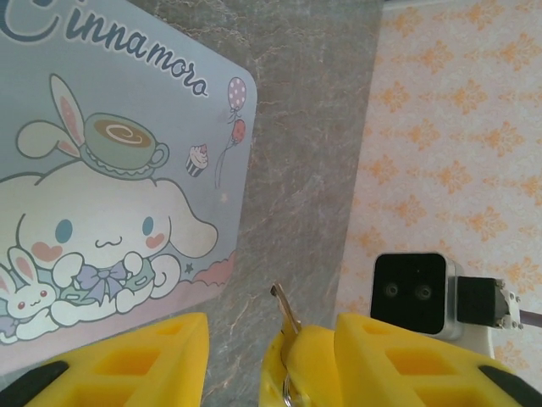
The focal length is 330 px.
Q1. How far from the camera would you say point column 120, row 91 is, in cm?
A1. ~12.1 cm

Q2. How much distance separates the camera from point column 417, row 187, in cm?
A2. ~61.7 cm

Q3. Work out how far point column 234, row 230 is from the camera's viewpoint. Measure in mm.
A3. ~196 mm

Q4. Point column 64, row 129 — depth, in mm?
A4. ~107 mm

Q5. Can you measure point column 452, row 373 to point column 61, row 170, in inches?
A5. ~4.7 in

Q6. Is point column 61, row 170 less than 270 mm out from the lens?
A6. yes

